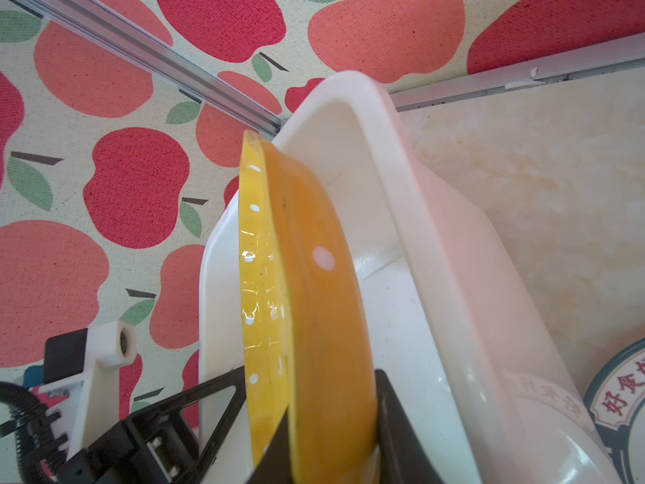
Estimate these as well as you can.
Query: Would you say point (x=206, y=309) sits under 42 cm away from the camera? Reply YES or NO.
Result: YES.
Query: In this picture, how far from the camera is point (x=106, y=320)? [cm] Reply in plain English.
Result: Measured from the camera, point (x=106, y=320) is 46.5 cm away.
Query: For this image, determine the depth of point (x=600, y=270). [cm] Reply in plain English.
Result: Measured from the camera, point (x=600, y=270) is 19.6 cm away.
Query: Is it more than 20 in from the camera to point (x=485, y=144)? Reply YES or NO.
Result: NO.
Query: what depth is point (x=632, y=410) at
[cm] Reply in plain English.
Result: From where the picture was taken, point (x=632, y=410) is about 17.0 cm away.
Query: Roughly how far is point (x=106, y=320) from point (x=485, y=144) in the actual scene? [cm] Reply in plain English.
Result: The real-world distance between point (x=106, y=320) and point (x=485, y=144) is approximately 59.4 cm.
